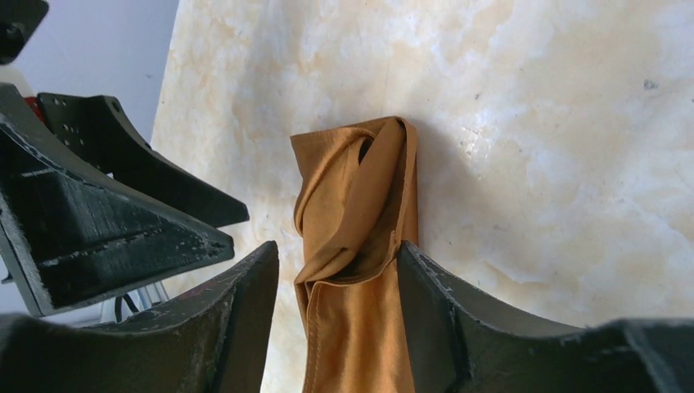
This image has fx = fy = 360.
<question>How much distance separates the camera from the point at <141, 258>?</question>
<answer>About 17.0 centimetres</answer>
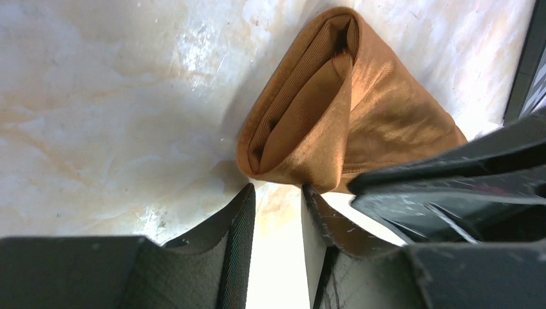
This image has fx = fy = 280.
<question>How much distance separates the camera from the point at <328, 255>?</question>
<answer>About 6.7 centimetres</answer>
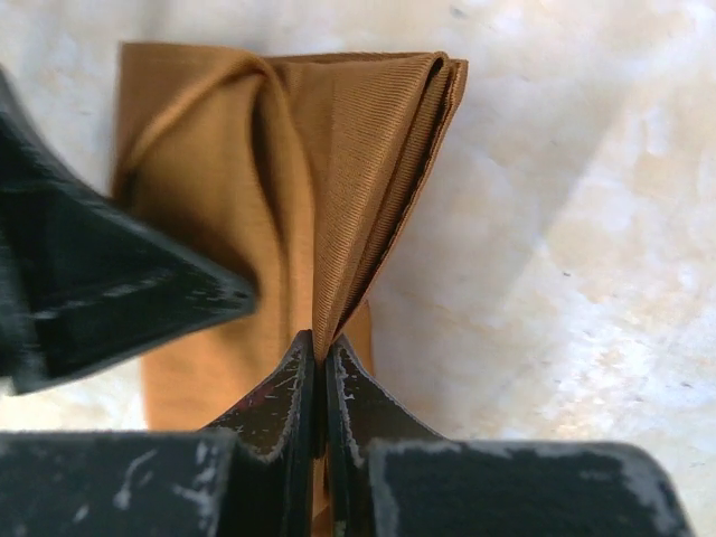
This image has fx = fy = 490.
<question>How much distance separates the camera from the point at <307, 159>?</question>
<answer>About 18.0 centimetres</answer>
